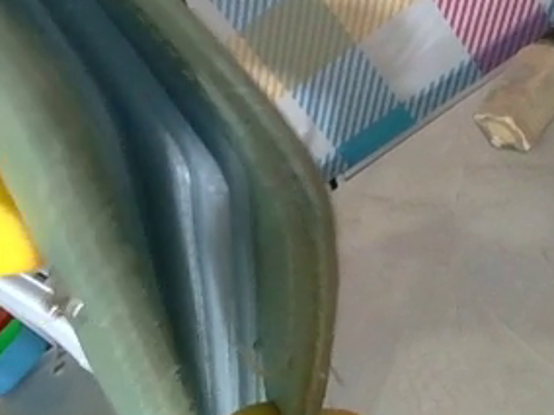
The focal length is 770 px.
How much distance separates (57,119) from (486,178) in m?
0.58

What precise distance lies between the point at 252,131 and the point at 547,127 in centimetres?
58.9

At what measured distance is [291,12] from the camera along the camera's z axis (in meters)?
0.76

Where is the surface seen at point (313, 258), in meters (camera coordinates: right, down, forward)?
(0.004, 0.005, 0.083)

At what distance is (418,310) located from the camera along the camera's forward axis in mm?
580

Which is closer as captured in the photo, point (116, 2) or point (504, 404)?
point (116, 2)

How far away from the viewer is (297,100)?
0.81 metres

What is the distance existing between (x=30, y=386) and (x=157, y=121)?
0.86m

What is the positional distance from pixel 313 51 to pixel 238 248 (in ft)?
2.35

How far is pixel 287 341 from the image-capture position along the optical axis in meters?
0.09

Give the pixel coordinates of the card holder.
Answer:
(6, 67)

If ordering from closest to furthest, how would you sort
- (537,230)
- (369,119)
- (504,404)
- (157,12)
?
(157,12) → (504,404) → (537,230) → (369,119)

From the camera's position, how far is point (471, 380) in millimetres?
507

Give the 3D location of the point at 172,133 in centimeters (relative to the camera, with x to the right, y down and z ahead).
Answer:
(-1.2, -0.8, 8.5)

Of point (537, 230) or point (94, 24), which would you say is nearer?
point (94, 24)

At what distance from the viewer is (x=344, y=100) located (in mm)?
819

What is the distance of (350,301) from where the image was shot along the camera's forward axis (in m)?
0.64

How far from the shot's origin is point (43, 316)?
490 mm
